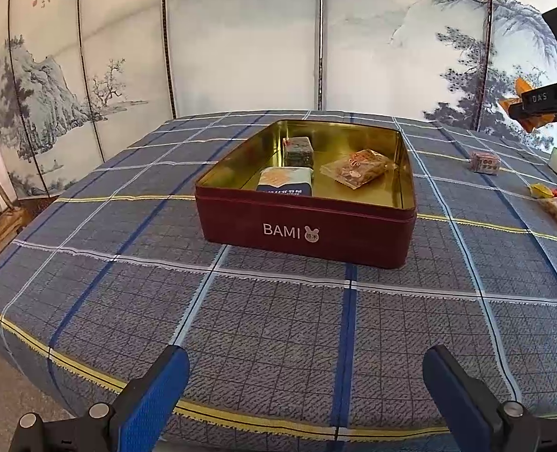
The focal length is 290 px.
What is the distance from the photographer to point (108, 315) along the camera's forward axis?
186 millimetres

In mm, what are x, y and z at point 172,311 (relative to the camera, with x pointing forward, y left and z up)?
(189, 75, -57)

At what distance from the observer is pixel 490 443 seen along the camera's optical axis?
0.043 meters

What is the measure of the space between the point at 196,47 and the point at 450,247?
93.2 cm

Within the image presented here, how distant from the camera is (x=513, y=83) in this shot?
2.050 feet

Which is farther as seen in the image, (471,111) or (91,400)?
(471,111)

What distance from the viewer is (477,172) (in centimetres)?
38.3

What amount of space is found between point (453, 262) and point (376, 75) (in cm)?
73.7

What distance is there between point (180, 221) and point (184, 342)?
0.150 meters

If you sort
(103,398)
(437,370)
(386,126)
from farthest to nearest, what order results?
(386,126), (103,398), (437,370)

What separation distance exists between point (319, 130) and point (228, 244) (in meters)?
0.242

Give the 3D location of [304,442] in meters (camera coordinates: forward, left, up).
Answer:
(0.118, -0.011, -0.109)

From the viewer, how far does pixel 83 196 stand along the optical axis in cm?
38.2

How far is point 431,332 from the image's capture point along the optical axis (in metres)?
0.159

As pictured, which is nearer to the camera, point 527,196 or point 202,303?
point 202,303

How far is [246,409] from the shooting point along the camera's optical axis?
0.421 ft

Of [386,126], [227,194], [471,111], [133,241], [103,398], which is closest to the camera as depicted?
[103,398]

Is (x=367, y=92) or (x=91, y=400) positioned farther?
(x=367, y=92)

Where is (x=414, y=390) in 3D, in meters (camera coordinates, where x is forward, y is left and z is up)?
(0.127, -0.072, -0.088)

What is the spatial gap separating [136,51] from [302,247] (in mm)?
1060

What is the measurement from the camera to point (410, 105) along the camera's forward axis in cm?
77.4

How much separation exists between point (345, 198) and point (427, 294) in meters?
0.149

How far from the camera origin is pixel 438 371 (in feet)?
0.266
